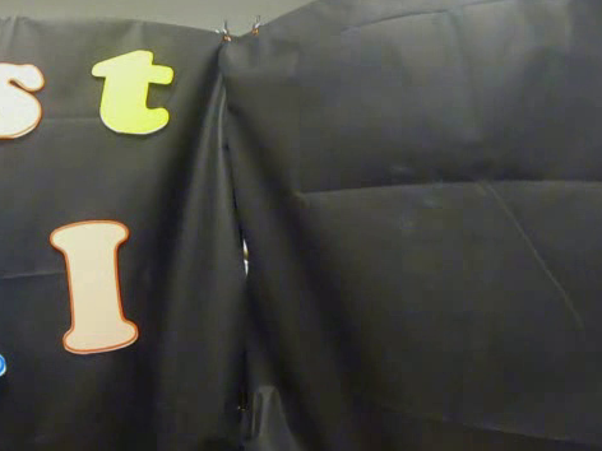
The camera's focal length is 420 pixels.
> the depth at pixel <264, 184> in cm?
76.8
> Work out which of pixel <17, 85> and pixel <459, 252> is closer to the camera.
pixel <459, 252>
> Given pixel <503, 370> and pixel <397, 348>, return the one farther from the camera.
pixel <397, 348>
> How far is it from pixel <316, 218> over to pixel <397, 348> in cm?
26.2
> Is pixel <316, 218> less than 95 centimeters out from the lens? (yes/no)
yes
